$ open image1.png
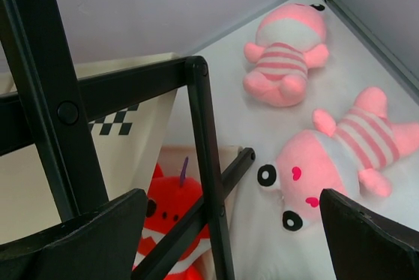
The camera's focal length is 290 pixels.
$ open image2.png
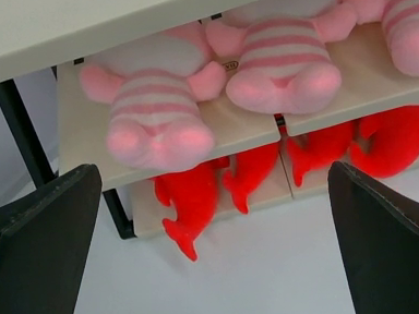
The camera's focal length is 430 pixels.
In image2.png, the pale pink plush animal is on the right.
